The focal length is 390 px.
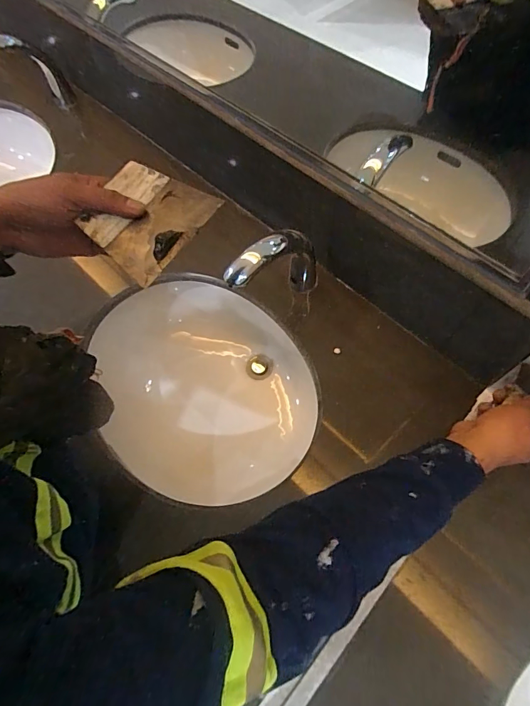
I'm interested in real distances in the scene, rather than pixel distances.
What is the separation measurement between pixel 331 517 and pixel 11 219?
378mm

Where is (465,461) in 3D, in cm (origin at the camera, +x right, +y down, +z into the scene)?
(19.7, 10.2, 36.8)

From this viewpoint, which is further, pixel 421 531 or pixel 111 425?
pixel 111 425

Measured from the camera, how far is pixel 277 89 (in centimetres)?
113.1

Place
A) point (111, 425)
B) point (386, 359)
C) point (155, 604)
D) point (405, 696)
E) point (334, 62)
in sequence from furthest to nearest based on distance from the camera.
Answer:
point (334, 62) > point (111, 425) > point (386, 359) > point (405, 696) > point (155, 604)

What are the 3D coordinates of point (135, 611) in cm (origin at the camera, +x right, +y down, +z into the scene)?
(-8.4, 17.1, 28.6)

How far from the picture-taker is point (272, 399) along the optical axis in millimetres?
827

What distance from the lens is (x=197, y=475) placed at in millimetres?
719

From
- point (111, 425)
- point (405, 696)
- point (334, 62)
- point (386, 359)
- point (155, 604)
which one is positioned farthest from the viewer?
point (334, 62)

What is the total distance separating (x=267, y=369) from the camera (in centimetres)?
86.7

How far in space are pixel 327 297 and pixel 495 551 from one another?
0.470m

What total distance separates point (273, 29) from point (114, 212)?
46.81 inches

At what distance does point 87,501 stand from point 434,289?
22.75 inches

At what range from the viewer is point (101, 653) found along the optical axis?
262 mm

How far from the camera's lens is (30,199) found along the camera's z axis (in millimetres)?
342

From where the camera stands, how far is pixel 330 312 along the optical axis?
2.356ft

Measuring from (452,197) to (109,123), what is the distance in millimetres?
881

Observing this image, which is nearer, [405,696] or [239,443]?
[405,696]

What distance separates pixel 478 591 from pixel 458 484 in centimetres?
24.9

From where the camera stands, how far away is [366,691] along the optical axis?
1.570 feet

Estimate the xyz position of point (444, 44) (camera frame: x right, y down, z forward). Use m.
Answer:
(0.331, -0.569, 0.636)

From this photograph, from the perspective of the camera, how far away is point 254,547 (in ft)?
1.050

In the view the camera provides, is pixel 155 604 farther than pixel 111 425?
No
